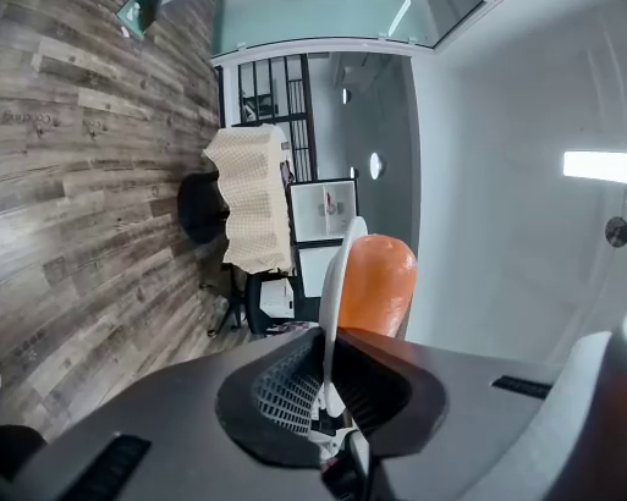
Question: How long would a straight line from point (298, 252) to point (238, 104) be in m? Answer in JSON.
Answer: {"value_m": 1.80}

Question: Point (248, 312) — depth in m? Answer in JSON.
Answer: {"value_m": 1.28}

Question: From this vantage point, how far off is point (337, 293) in m? Answer in JSON.
Answer: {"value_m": 0.10}

Question: Hey, which is nearer the camera, point (203, 108) or point (428, 165)? Answer in JSON.
Answer: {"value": "point (203, 108)"}

Question: Now determine: point (238, 104) or point (172, 157), which is farther from the camera? Answer in JSON.
Answer: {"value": "point (238, 104)"}

Question: Give the 3D distance separating point (337, 293) and point (248, 312). Report lengths in m. Answer in JSON.
Answer: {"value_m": 1.34}

Question: Could you work out the distance between point (203, 108) and point (172, 157) in m? Answer in JSON.
Answer: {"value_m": 0.67}

Question: For this image, determine the depth of point (298, 252). Report lengths in m. Answer in JSON.
Answer: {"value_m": 1.19}

